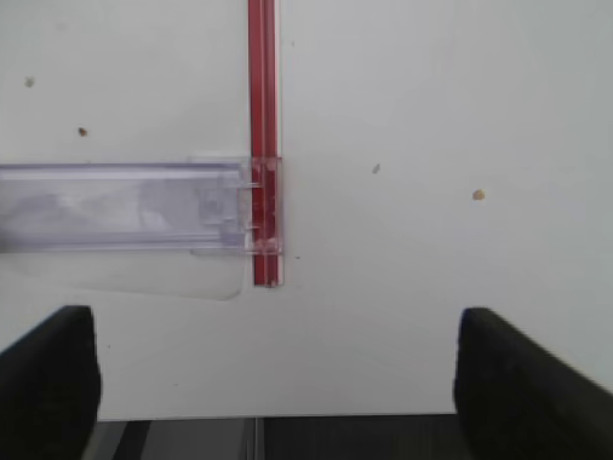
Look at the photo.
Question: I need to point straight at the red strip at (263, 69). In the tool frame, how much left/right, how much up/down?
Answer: left 0.5 centimeters, up 3.4 centimeters

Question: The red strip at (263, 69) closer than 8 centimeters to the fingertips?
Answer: nope

